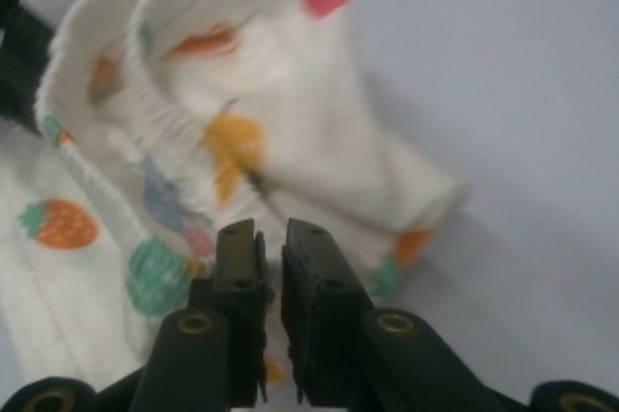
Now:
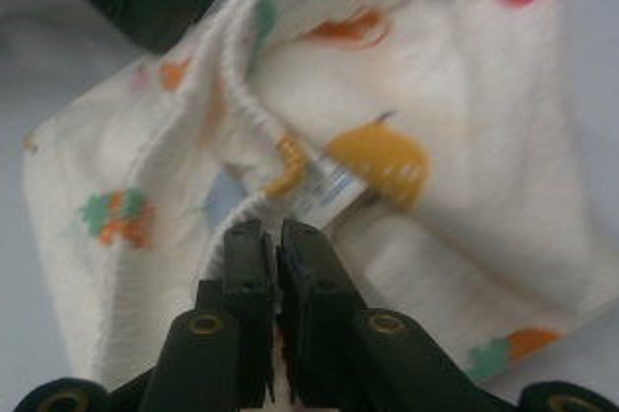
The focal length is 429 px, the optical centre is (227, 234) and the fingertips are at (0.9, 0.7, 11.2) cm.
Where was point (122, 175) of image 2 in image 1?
[57, 185]
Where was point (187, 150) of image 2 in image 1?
[112, 153]
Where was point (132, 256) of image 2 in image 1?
[70, 253]
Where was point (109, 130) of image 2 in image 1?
[43, 148]
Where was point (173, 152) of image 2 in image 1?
[102, 157]
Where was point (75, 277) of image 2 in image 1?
[17, 275]
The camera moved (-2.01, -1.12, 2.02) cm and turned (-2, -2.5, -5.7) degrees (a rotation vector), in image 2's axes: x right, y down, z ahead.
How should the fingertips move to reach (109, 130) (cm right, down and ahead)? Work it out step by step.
Same point in image 1: (43, 148)
Lens distortion: small
Corrected for the turn = (43, 148) rotated by (2, 2.5, 5.7) degrees = (73, 117)
Disparity in x = 73 - 109 = -36 px
Pixels from centre = 73 - 227 = -154 px
Depth = (focal length × move right - pixels from centre × move ahead) / disparity = (429 × (-2.01) - (-154) × 2.02) / (-36) = (-862.29 - (-311.08)) / (-36) = -551.21 / (-36) = 15.3 cm
Right of the camera = (x - centre x) × depth / focal length = (109 - 227) × 15.3 / 429 = -4.2 cm
Down from the camera = (y - centre y) × depth / focal length = (130 - 234) × 15.3 / 429 = -3.7 cm
Offset = (right, down, depth) - fingertips = (-4.2, -3.7, 15.3) - (0.9, 0.7, 11.2) = (-5.1, -4.4, 4.1) cm
If I closed now, would that point be between the fingertips? no
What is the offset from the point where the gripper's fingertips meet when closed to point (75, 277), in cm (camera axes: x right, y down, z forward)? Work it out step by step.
Same point in image 1: (17, 275)
Lens distortion: small
Corrected for the turn = (17, 275) rotated by (2, 2.5, 5.7) degrees = (38, 240)
Disparity in x = 38 - 75 = -37 px
Pixels from centre = 38 - 227 = -189 px
Depth = (focal length × move right - pixels from centre × move ahead) / disparity = (429 × (-2.01) - (-189) × 2.02) / (-37) = (-862.29 - (-381.78)) / (-37) = -480.51 / (-37) = 13.0 cm
Right of the camera = (x - centre x) × depth / focal length = (75 - 227) × 13.0 / 429 = -4.6 cm
Down from the camera = (y - centre y) × depth / focal length = (277 - 234) × 13.0 / 429 = 1.3 cm
Offset = (right, down, depth) - fingertips = (-4.6, 1.3, 13.0) - (0.9, 0.7, 11.2) = (-5.5, 0.6, 1.8) cm
If I closed now, would that point be between the fingertips? no
